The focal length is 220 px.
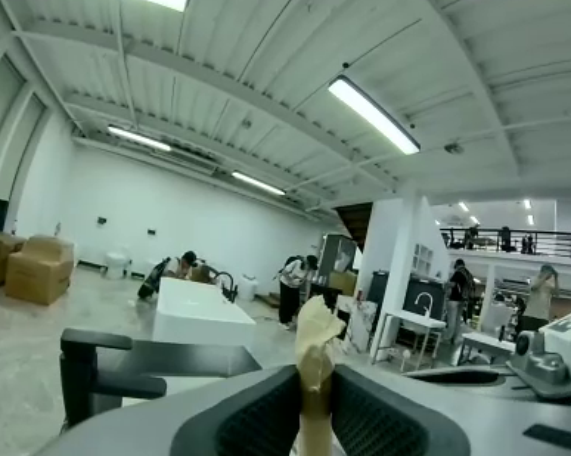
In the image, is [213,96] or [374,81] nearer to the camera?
[374,81]

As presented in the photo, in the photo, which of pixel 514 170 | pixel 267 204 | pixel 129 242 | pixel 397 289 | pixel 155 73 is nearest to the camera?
pixel 514 170

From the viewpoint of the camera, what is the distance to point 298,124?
9.554 feet

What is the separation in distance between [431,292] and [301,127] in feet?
10.00

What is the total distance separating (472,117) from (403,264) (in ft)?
7.57

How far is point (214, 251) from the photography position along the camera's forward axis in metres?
5.02

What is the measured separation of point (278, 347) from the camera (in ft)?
9.49

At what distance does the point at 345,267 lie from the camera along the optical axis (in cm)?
509.9

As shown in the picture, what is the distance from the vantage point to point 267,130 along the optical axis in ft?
11.64

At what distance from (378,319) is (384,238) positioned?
168.2cm

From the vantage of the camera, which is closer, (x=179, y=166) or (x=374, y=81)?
(x=374, y=81)

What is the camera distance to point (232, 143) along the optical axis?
4298mm

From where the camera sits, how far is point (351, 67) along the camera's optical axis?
6.327 feet

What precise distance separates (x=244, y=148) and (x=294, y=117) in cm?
174.8

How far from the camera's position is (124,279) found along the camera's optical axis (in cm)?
429.7

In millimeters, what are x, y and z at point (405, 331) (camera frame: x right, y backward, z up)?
(1912, -3028, -1643)

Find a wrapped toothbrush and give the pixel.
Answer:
(313, 371)

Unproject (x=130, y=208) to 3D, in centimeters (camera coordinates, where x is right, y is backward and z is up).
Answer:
(-332.2, -442.2, 48.1)
